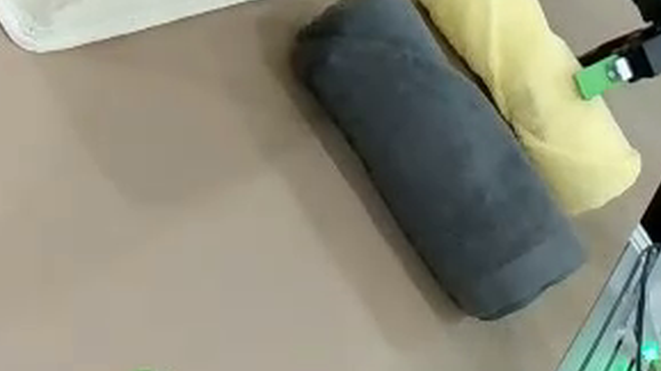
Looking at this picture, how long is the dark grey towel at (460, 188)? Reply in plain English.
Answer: Looks like 205 millimeters.
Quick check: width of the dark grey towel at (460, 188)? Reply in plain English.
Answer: Maybe 83 millimeters.
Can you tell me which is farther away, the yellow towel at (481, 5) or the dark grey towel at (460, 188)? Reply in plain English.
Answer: the yellow towel
